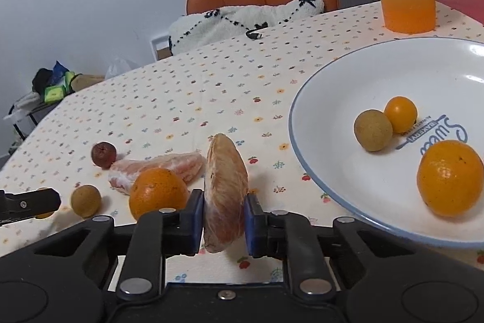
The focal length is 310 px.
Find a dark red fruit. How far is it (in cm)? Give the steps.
Position in the image: (103, 154)
Edge pixels: (104, 141), (104, 169)
Span in the image = 169 - 141 = 28 px
Physical span ≈ 2.6 cm
Depth = focal length · physical span / span in the image = 310 · 2.6 / 28 = 28.8 cm
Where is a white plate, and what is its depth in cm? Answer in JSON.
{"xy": [304, 141], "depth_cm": 17.2}
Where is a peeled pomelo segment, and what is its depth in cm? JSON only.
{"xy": [226, 192], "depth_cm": 12.6}
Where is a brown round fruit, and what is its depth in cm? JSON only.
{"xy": [86, 201], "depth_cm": 22.0}
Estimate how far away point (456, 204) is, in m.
0.11
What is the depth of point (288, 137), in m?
0.24
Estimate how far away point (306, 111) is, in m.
0.20
